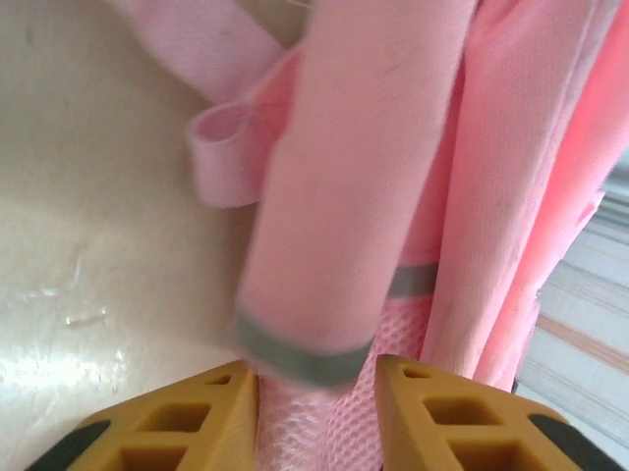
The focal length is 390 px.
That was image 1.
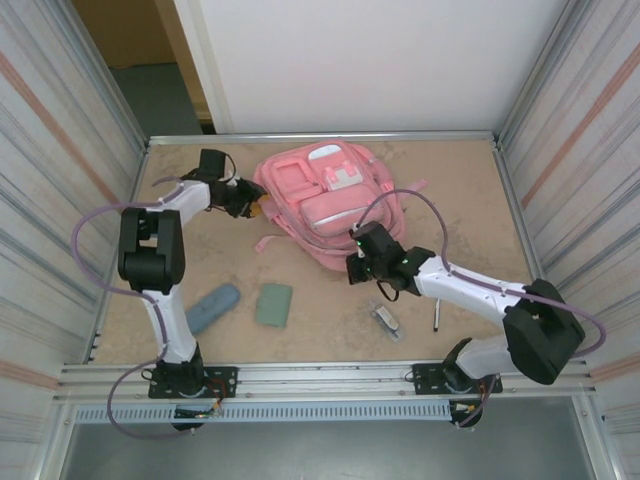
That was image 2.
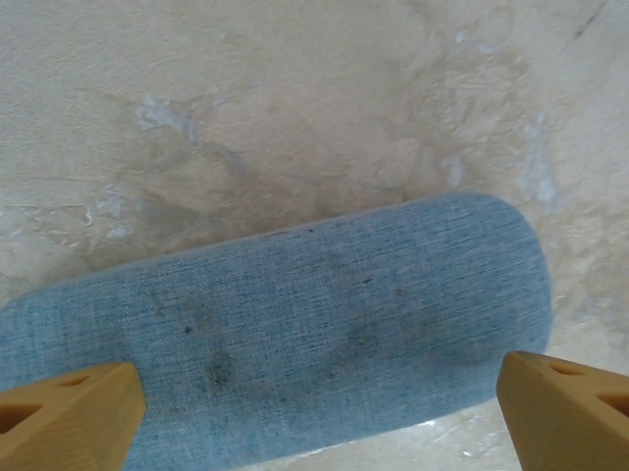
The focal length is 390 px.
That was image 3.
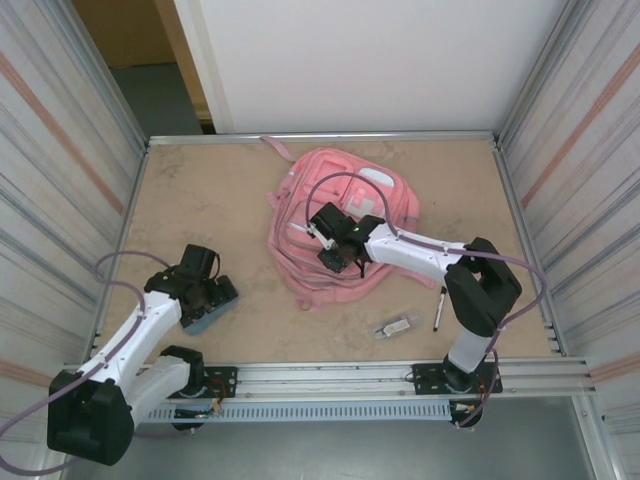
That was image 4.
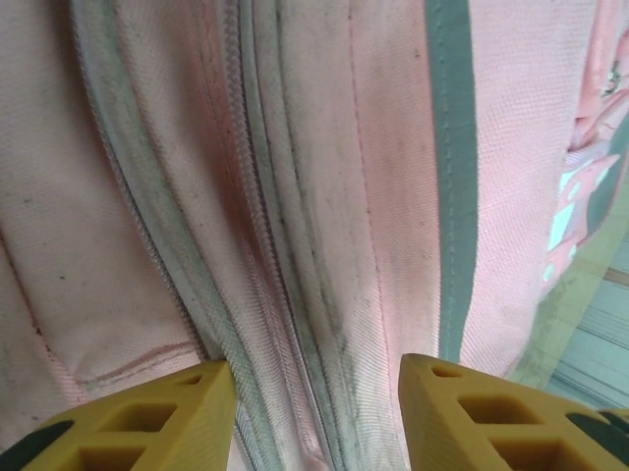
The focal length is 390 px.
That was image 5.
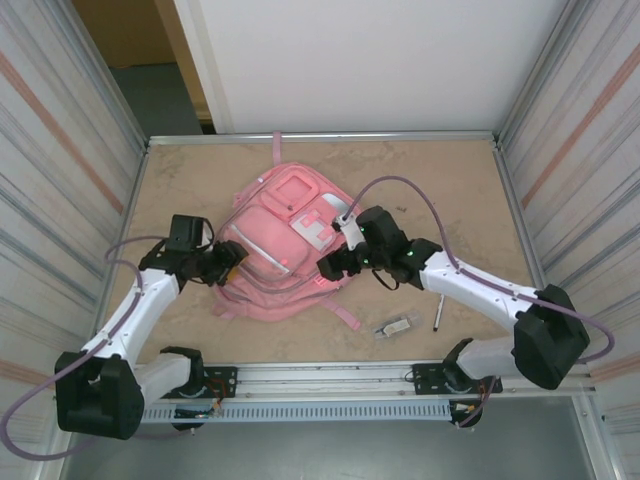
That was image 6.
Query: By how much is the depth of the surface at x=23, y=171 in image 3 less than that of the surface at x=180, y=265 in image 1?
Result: 2.2 cm
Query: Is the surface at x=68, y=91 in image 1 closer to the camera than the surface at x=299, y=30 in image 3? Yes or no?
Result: yes
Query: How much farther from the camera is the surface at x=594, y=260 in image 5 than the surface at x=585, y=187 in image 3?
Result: 48.6 cm
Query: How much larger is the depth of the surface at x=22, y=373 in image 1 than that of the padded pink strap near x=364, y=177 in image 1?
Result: 4.1 cm
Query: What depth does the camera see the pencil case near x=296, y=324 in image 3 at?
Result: 9.8 cm
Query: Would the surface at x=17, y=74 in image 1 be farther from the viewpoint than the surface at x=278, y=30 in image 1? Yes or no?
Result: no
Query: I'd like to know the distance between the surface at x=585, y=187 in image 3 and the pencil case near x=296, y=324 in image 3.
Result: 11.2 cm
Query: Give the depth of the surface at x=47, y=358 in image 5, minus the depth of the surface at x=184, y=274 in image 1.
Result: -5.3 cm
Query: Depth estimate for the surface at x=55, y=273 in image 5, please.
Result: 7.8 cm
